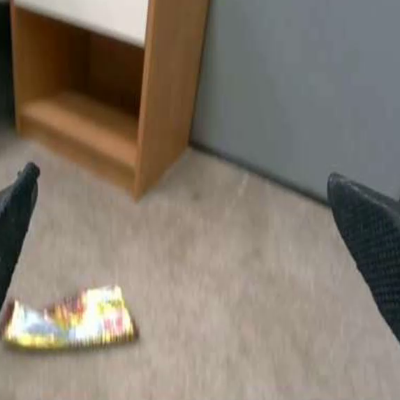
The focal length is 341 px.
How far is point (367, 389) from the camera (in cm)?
51.2
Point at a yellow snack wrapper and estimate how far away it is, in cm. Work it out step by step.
Location: (68, 319)
Endpoints: (0, 329), (130, 313)
Apparent size = √((130 - 0)² + (329 - 313)²) = 131 px
Physical size ≈ 18.4 cm
Distance from the camera = focal length · physical size / apparent size = 341 · 18.4 / 131 = 47.9 cm
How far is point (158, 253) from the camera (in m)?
0.665
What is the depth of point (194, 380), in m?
0.482
